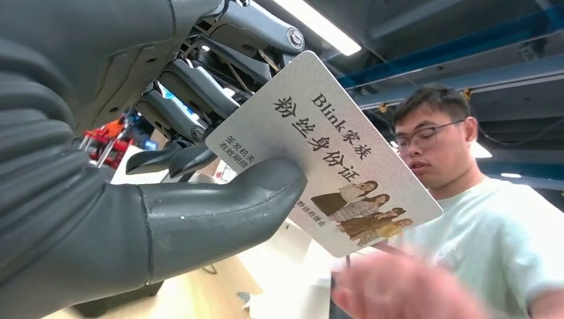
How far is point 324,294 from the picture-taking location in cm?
42.6

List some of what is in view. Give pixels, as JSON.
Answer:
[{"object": "fluorescent strip light", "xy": [320, 26]}]
